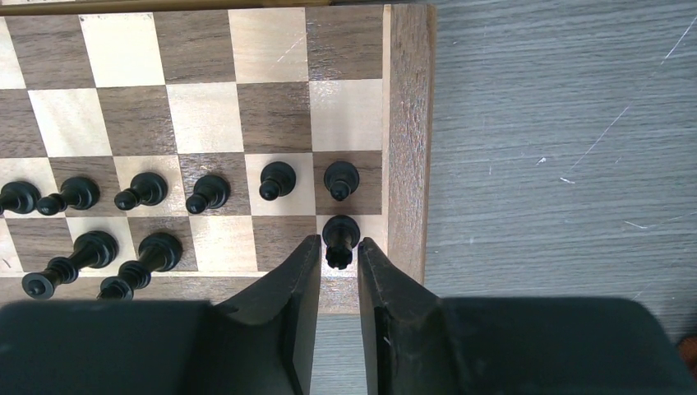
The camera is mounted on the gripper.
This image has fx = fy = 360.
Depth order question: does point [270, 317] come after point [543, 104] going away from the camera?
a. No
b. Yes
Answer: a
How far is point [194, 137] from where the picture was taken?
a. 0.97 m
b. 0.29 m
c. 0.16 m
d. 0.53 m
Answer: c
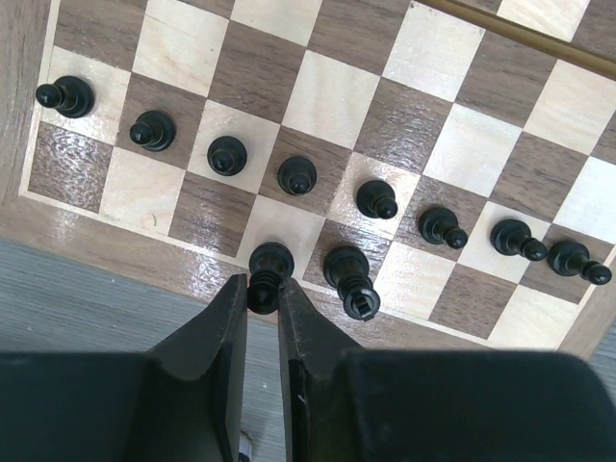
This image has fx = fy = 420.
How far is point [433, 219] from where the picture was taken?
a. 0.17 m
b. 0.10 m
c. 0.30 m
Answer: a
